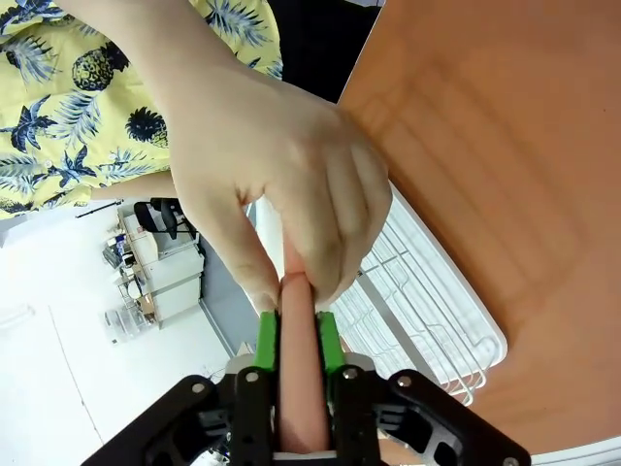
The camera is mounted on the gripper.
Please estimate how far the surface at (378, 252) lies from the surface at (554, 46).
33.4cm
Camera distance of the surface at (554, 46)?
22.8cm
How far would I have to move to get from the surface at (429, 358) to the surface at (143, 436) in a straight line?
44.1cm
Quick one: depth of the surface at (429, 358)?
45.1cm
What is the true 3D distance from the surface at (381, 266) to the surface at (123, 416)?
467.6cm
